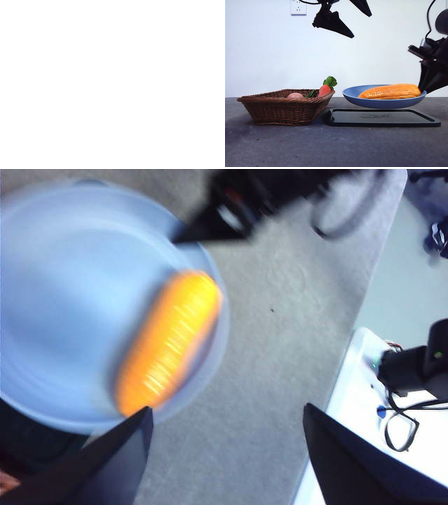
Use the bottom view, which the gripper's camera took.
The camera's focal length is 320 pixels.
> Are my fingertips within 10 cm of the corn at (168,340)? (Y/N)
N
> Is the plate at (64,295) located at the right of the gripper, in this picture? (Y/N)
N
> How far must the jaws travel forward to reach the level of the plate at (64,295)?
Approximately 17.3 cm.
